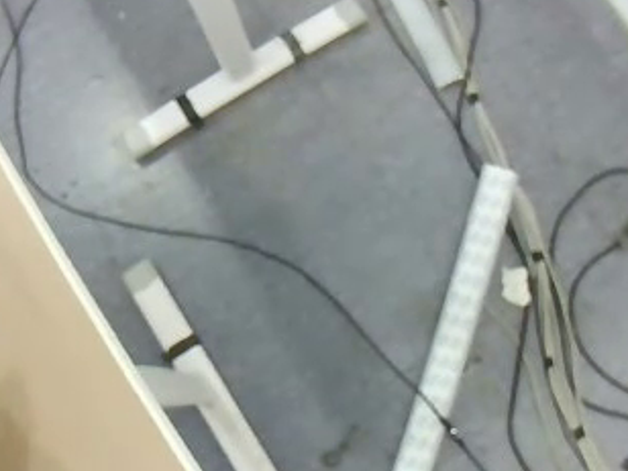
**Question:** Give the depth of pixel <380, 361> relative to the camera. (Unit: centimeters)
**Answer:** approximately 126.4 centimeters

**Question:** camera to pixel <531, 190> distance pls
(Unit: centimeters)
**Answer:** approximately 130.8 centimeters

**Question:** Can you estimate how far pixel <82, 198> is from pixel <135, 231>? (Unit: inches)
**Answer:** approximately 5.0 inches

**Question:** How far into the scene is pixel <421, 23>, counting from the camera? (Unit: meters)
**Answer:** approximately 1.381 meters

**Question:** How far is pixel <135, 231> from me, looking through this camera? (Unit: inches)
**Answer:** approximately 52.8 inches

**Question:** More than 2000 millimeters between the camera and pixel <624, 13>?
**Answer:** no

